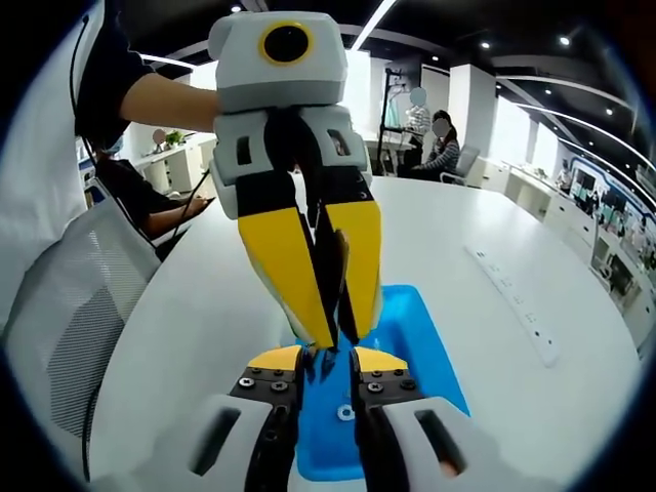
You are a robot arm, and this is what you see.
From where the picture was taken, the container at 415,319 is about 7.8 in away.
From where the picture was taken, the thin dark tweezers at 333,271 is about 2.8 in away.
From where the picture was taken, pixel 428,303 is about 10.2 in away.
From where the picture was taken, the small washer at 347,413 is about 5.8 in away.
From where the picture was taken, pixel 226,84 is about 3.3 in away.
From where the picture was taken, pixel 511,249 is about 14.8 in away.
